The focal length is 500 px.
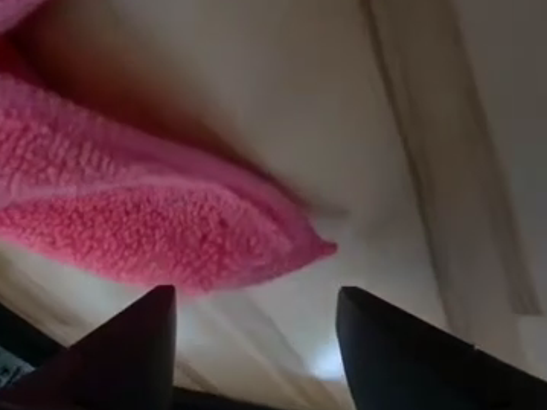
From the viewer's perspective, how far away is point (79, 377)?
0.200 feet

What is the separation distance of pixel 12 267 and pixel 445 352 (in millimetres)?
172

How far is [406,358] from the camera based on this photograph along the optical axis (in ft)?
0.253

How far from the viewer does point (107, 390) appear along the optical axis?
0.058 metres

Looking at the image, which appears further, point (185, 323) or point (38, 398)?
point (185, 323)

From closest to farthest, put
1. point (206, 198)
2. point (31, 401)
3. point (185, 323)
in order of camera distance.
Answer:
point (31, 401)
point (206, 198)
point (185, 323)

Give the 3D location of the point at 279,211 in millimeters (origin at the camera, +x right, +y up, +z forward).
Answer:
(1, -1, 101)

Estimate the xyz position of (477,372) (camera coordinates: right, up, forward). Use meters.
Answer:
(0.028, -0.023, 0.069)

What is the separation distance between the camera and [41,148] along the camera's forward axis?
9.7cm

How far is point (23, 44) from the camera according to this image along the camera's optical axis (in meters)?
0.094

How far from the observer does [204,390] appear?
9.05 inches

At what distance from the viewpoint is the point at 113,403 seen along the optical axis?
0.187ft

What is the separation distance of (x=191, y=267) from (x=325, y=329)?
4.2 cm

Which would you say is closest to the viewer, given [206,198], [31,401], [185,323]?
[31,401]

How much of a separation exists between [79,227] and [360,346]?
0.071 meters

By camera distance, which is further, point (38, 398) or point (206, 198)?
point (206, 198)

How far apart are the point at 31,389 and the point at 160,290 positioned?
4.1 cm

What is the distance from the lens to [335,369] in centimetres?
15.5

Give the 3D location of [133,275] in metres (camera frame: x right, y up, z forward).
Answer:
(-0.038, -0.019, 0.129)

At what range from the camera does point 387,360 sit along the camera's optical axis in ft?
0.271

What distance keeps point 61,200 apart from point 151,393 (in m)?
0.056

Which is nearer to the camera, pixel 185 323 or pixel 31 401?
pixel 31 401
